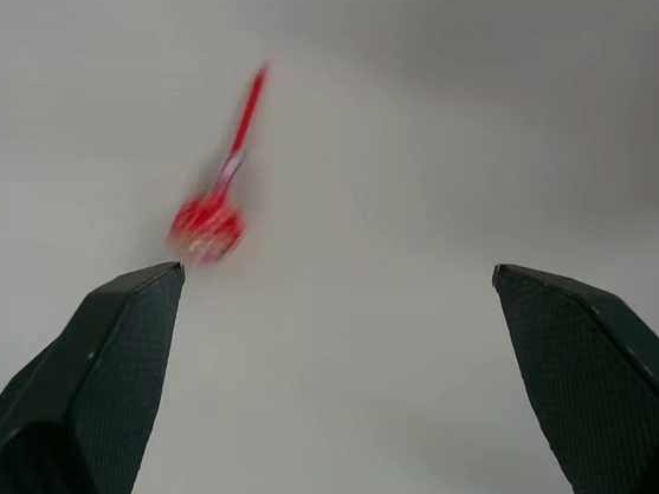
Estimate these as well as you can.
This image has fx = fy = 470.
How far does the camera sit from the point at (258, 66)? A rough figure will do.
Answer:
The point at (258, 66) is at a depth of 0.23 meters.
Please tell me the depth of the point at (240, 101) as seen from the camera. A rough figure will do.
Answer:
The distance between the lens and the point at (240, 101) is 0.22 meters.
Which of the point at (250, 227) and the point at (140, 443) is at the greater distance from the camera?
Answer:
For the point at (250, 227) versus the point at (140, 443), the deeper object is the point at (250, 227).
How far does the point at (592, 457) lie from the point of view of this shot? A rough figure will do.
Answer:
Seen from the camera, the point at (592, 457) lies at a depth of 0.07 meters.
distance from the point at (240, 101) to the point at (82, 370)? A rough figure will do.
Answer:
As the crow flies, the point at (240, 101) to the point at (82, 370) is 0.19 meters.
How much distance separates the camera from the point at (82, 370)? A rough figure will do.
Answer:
The point at (82, 370) lies at roughly 0.06 meters from the camera.
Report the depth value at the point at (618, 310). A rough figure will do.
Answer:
From the viewpoint of this photo, the point at (618, 310) is 0.07 meters away.
